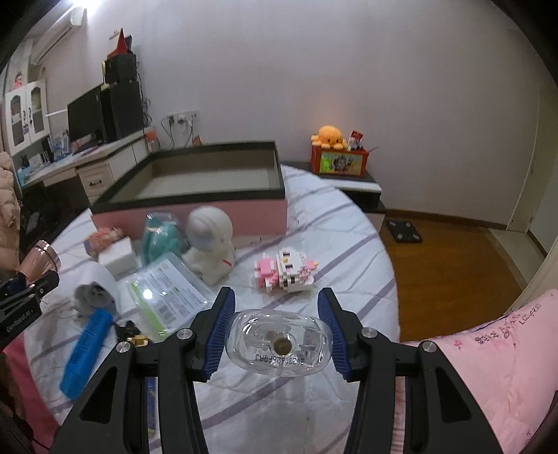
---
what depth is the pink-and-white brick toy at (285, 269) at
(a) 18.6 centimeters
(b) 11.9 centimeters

a

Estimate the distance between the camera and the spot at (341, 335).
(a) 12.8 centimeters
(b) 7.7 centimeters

b

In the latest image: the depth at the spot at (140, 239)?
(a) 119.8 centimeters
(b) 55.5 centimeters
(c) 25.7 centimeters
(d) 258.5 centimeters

c

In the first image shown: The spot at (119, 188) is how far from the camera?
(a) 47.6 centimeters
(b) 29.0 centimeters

b

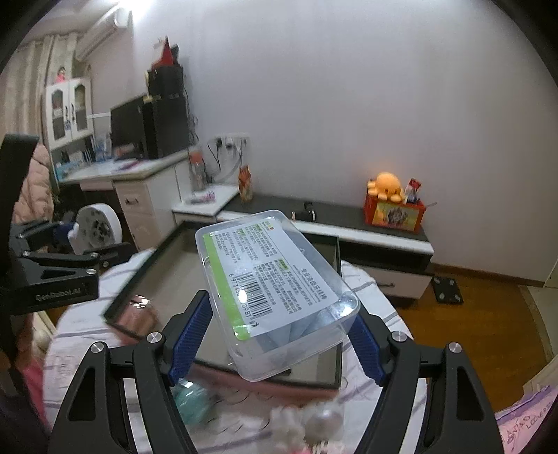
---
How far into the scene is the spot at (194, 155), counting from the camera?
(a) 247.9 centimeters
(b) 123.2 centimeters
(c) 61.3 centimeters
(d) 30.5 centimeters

b

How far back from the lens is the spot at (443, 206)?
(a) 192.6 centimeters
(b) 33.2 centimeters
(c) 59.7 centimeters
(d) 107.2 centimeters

d

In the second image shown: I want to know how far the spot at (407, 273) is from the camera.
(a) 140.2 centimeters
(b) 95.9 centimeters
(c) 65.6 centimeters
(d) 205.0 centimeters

b

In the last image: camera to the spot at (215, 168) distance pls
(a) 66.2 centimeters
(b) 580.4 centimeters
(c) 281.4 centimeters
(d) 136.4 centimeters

d

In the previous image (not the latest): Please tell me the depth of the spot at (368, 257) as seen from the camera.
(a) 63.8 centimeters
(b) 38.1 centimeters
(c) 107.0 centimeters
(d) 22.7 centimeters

d

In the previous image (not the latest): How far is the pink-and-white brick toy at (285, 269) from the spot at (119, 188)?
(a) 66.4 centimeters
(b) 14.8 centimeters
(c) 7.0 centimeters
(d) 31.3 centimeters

d

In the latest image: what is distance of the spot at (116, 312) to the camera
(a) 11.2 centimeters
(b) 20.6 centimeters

b

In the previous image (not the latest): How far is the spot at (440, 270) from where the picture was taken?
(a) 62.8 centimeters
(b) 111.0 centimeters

b

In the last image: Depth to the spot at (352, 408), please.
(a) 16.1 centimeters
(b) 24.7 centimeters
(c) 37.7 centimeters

a

